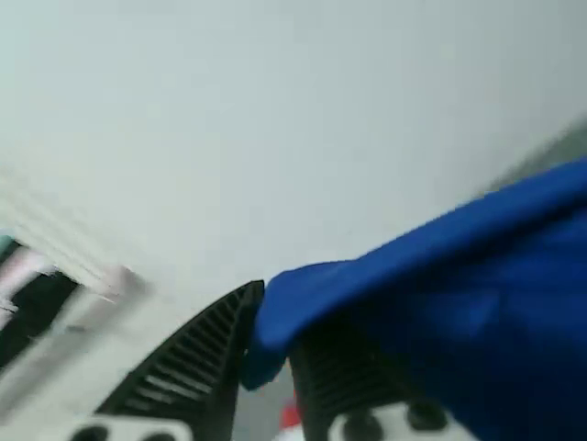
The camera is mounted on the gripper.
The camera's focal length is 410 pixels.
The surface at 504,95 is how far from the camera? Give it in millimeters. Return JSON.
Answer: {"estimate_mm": 514}
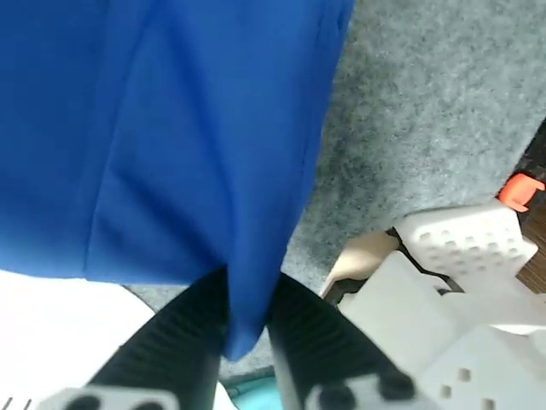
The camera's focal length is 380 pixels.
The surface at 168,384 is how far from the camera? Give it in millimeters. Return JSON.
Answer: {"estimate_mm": 81}
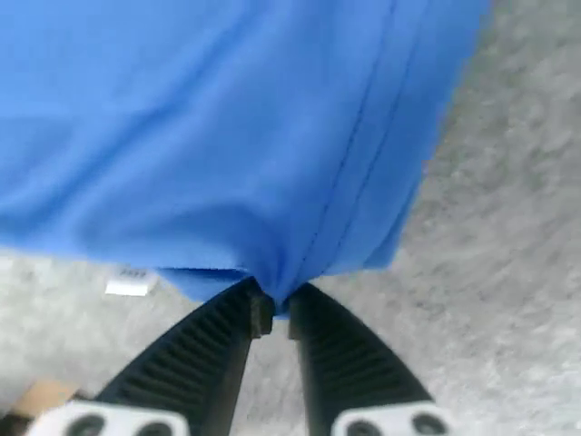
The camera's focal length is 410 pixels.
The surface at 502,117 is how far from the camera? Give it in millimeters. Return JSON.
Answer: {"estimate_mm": 106}
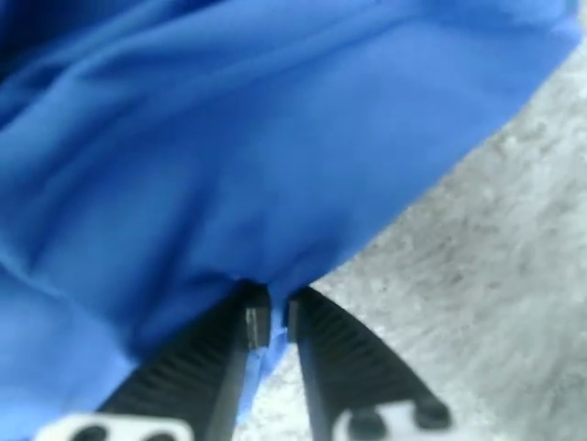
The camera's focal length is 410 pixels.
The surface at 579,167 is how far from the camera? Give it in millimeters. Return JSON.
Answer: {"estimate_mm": 116}
